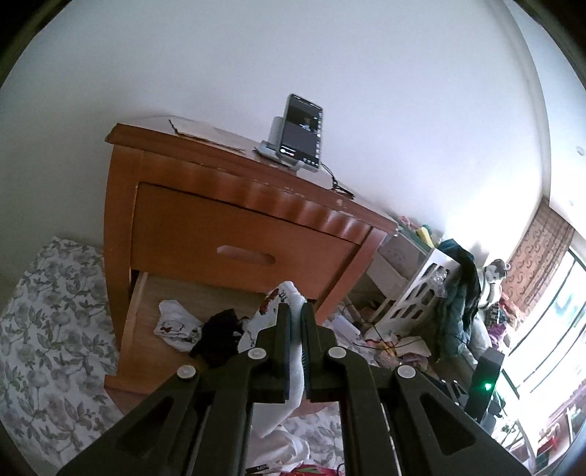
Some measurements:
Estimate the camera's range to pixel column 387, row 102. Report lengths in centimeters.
61.2cm
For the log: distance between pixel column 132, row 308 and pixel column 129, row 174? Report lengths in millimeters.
204mm
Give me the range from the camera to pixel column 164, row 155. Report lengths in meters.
0.212m
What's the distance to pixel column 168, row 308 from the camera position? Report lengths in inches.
14.6in
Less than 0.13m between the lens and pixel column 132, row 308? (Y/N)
N
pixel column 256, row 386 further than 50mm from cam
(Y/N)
Y
